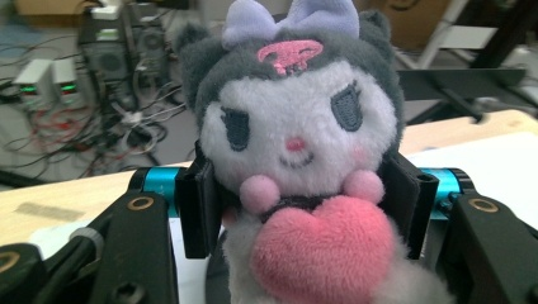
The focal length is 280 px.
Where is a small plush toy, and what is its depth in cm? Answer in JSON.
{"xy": [293, 95], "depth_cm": 7.8}
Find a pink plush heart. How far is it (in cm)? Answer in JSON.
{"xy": [324, 250], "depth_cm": 6.0}
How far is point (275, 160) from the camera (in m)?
0.078
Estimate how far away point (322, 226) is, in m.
0.065
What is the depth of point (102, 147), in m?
1.201
